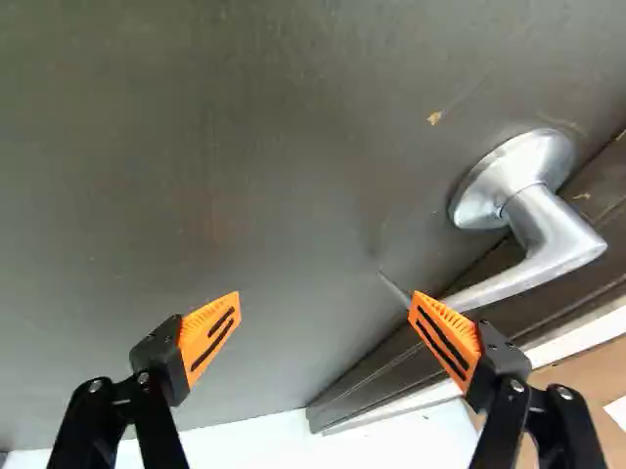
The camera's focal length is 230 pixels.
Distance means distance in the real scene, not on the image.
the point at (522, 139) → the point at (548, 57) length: 43 mm
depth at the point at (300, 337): 311 mm
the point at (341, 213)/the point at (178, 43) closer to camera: the point at (178, 43)
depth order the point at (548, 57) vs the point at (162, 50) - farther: the point at (548, 57)
